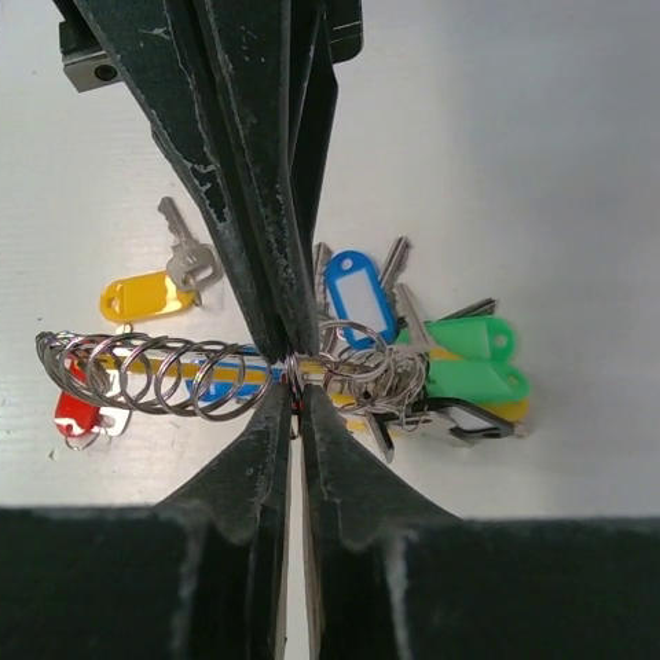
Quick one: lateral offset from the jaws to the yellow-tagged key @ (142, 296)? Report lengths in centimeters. 7.5 centimeters to the left to line up with the yellow-tagged key @ (142, 296).
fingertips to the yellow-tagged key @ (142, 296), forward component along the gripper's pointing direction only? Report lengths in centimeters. 11.1 centimeters or so.
